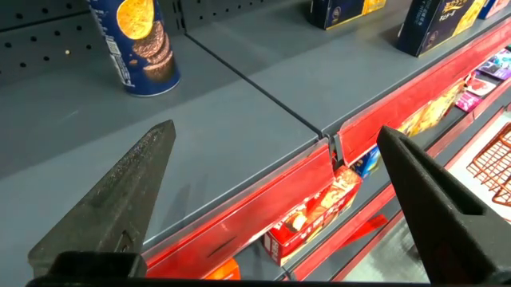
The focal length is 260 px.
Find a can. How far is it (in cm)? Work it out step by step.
Location: (128, 18)
Edges: (109, 51), (166, 33)
Apparent size = √((166 − 109)² + (51 − 33)²) = 60 px
True size ≈ 5.8 cm
Depth = focal length × true size / apparent size = 260 × 5.8 / 60 = 25.1 cm
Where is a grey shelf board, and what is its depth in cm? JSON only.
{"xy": [327, 72], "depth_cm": 32.2}
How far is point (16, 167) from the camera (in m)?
0.222
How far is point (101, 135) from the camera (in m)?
0.248
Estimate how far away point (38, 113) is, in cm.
27.0
